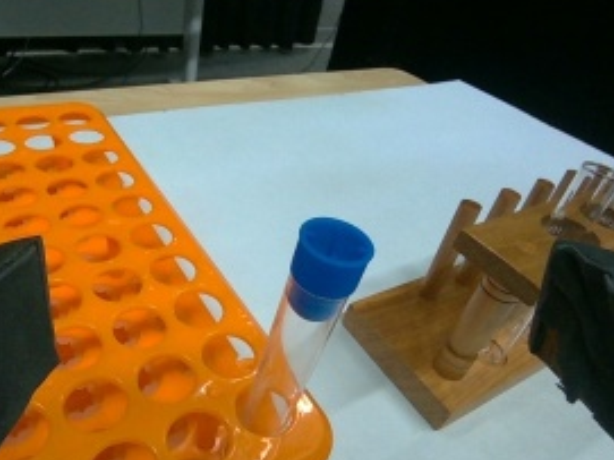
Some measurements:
The orange rack at (60, 261) is at a depth of 181 mm.
From the lens, point (488, 146) is about 492 mm away.
Seen from the camera, point (386, 270) lies at a depth of 300 mm.
Checking point (504, 431) against point (449, 37), the farther from the camera turns out to be point (449, 37).
